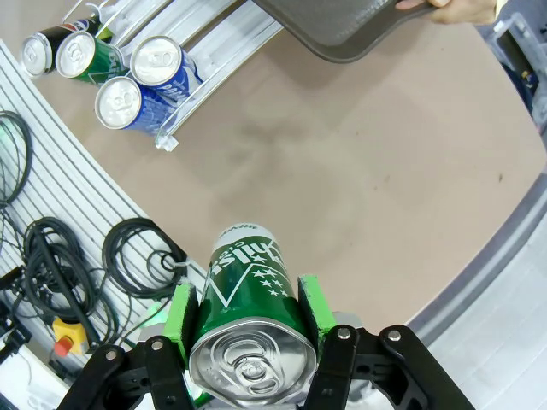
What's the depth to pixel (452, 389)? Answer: 67 mm
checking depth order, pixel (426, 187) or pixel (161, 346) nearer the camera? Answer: pixel (161, 346)
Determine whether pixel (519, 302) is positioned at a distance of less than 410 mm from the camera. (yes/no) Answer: no
